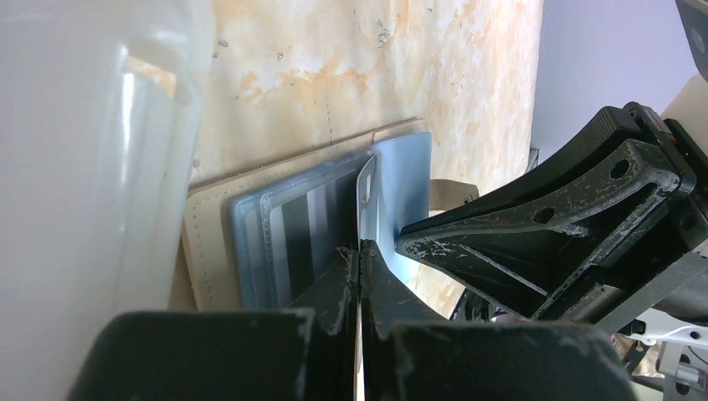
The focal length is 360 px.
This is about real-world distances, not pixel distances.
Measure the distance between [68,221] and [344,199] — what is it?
10.0 centimetres

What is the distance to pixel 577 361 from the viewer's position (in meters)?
0.030

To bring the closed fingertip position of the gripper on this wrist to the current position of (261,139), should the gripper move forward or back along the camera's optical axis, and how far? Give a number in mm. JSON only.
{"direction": "back", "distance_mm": 30}

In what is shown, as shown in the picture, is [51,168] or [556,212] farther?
[556,212]

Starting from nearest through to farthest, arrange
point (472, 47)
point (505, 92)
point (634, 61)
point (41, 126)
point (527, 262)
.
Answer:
point (41, 126)
point (527, 262)
point (472, 47)
point (505, 92)
point (634, 61)

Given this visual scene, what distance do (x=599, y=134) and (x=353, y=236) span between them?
0.115 meters

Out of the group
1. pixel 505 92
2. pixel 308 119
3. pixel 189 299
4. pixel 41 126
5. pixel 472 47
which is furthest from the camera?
pixel 505 92

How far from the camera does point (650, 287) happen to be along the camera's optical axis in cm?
13.7

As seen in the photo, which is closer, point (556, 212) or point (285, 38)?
point (285, 38)

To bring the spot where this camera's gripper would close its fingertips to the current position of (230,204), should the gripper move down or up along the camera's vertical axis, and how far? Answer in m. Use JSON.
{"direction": "up", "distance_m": 0.018}

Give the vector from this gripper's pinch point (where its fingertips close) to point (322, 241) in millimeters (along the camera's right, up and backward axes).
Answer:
(-16, 2, -2)

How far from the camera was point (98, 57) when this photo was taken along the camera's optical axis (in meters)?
0.078

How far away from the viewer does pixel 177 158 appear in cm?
9.6

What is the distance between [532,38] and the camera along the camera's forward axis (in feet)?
1.527

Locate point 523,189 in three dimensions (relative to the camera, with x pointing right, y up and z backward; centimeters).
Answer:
(7.8, 0.5, -17.0)

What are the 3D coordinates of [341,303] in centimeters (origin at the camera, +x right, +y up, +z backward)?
(-0.4, -2.3, -8.2)

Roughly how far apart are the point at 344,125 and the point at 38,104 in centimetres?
10.3

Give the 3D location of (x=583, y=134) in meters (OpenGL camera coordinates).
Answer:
(0.099, 0.029, -0.159)

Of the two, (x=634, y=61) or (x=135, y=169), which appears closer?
(x=135, y=169)

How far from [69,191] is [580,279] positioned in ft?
0.592

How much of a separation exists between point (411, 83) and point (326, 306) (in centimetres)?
15.6

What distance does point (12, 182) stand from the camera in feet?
0.227

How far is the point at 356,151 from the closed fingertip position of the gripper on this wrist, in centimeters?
4.5

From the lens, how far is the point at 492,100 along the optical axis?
0.354m

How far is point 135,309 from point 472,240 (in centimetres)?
14.3

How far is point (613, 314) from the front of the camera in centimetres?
15.1

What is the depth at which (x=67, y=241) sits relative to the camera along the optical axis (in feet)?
0.256
